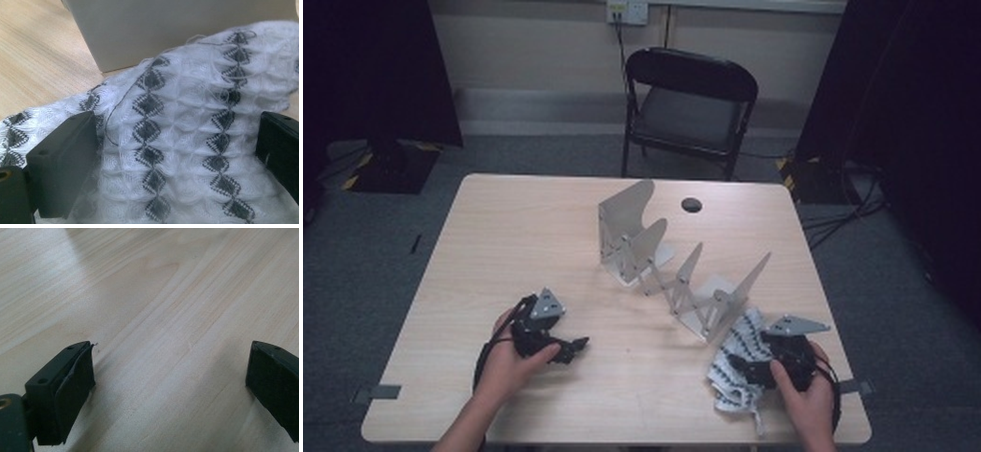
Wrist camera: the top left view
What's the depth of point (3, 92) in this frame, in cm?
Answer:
13.7 cm
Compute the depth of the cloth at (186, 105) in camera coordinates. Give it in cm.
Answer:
9.4 cm
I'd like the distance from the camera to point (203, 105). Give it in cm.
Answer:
9.5 cm
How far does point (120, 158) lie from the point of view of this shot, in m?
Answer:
0.082 m
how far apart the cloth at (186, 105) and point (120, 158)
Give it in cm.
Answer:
3.7 cm
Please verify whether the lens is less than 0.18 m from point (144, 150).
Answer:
Yes
